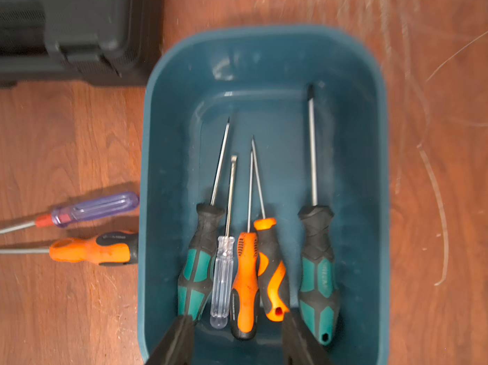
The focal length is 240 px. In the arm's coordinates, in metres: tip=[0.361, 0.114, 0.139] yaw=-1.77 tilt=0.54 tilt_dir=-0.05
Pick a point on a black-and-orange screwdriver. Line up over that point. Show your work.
Black-and-orange screwdriver: pixel (272, 275)
Going straight down, the gripper lands at: (255, 268)
Gap right in the picture: about 0.015 m
Gap up in the picture: about -0.004 m
Picture right, in the arm's axes = (cos(yaw), sin(yaw)) = (cos(-1.77), sin(-1.77)) = (-0.198, -0.980)
Picture up, in the arm's axes = (-sin(yaw), cos(yaw)) = (0.980, -0.198)
Move = gap right * picture right + gap up * picture up = 0.015 * (-0.198, -0.980) + (-0.004) * (0.980, -0.198) = (-0.007, -0.014) m
Target = tip + move = (0.361, 0.114) + (-0.007, -0.014) = (0.354, 0.100) m
Distance to move = sqrt((-0.007)^2 + (-0.014)^2) = 0.016 m
Lined up already (within 0.02 m)? 0.016 < 0.02, so yes
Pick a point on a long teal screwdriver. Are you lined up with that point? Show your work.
Long teal screwdriver: pixel (319, 293)
Going straight down, the gripper lands at: (255, 268)
Gap right in the picture: about 0.051 m
Gap up in the picture: about -0.013 m
Picture right, in the arm's axes = (cos(yaw), sin(yaw)) = (cos(-1.77), sin(-1.77)) = (-0.198, -0.980)
Picture up, in the arm's axes = (-sin(yaw), cos(yaw)) = (0.980, -0.198)
Move = gap right * picture right + gap up * picture up = 0.051 * (-0.198, -0.980) + (-0.013) * (0.980, -0.198) = (-0.023, -0.047) m
Target = tip + move = (0.361, 0.114) + (-0.023, -0.047) = (0.338, 0.067) m
Distance to move = sqrt((-0.023)^2 + (-0.047)^2) = 0.052 m
Lined up (within 0.02 m)? 0.052 >= 0.02, so no
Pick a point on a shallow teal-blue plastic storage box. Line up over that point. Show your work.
Shallow teal-blue plastic storage box: pixel (242, 73)
Going straight down, the gripper lands at: (255, 268)
Gap right in the picture: about -0.010 m
Gap up in the picture: about 0.156 m
Picture right, in the arm's axes = (cos(yaw), sin(yaw)) = (cos(-1.77), sin(-1.77)) = (-0.198, -0.980)
Picture up, in the arm's axes = (-sin(yaw), cos(yaw)) = (0.980, -0.198)
Move = gap right * picture right + gap up * picture up = -0.010 * (-0.198, -0.980) + 0.156 * (0.980, -0.198) = (0.155, -0.021) m
Target = tip + move = (0.361, 0.114) + (0.155, -0.021) = (0.516, 0.093) m
Distance to move = sqrt(0.155^2 + (-0.021)^2) = 0.156 m
Lined up already (within 0.02 m)? 0.156 >= 0.02, so no
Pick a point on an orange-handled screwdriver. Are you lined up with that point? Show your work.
Orange-handled screwdriver: pixel (109, 249)
Going straight down, the gripper lands at: (255, 268)
Gap right in the picture: about -0.128 m
Gap up in the picture: about 0.014 m
Picture right, in the arm's axes = (cos(yaw), sin(yaw)) = (cos(-1.77), sin(-1.77)) = (-0.198, -0.980)
Picture up, in the arm's axes = (-sin(yaw), cos(yaw)) = (0.980, -0.198)
Move = gap right * picture right + gap up * picture up = -0.128 * (-0.198, -0.980) + 0.014 * (0.980, -0.198) = (0.039, 0.123) m
Target = tip + move = (0.361, 0.114) + (0.039, 0.123) = (0.400, 0.237) m
Distance to move = sqrt(0.039^2 + 0.123^2) = 0.129 m
Lined up (within 0.02 m)? 0.129 >= 0.02, so no
